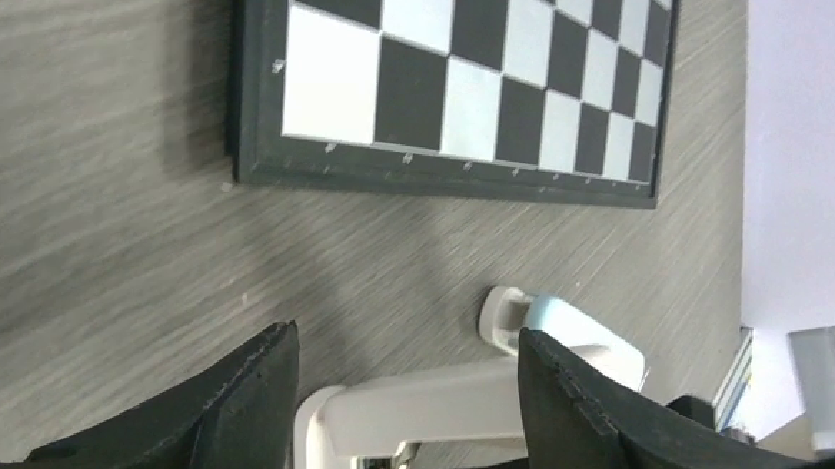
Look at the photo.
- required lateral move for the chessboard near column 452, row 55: right
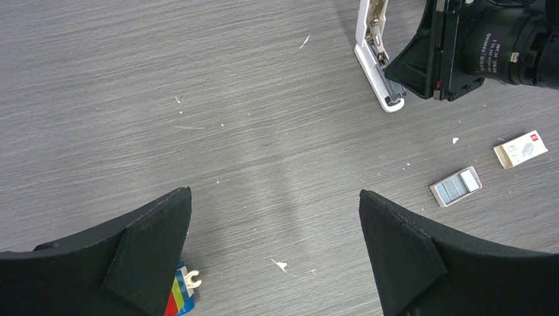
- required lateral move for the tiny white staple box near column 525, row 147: right
